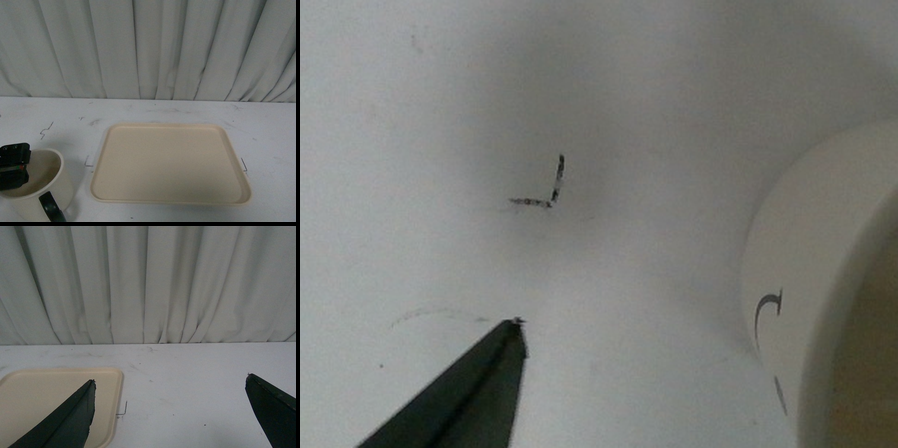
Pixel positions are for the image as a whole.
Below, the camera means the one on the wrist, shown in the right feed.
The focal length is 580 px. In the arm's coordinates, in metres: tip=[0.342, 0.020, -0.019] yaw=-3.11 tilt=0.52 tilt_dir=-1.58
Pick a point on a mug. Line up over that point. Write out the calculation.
Mug: pixel (842, 273)
Where the gripper would land: (690, 270)
Gap right in the image ≈ 0.015 m
Gap up in the image ≈ 0.010 m
Image right, in the arm's axes = (cos(yaw), sin(yaw)) = (cos(-3.11), sin(-3.11)) = (-1.000, -0.032)
Image up, in the arm's axes = (-sin(yaw), cos(yaw)) = (0.032, -1.000)
Move = gap right * image right + gap up * image up = 0.015 * (-1.000, -0.032) + 0.010 * (0.032, -1.000) = (-0.015, -0.010) m
Goal = tip + move = (0.342, 0.020) + (-0.015, -0.010) = (0.327, 0.010) m
Length of the move = sqrt((-0.015)^2 + (-0.010)^2) = 0.018 m
Lined up before moving (within 0.02 m)? 0.018 < 0.02, so yes
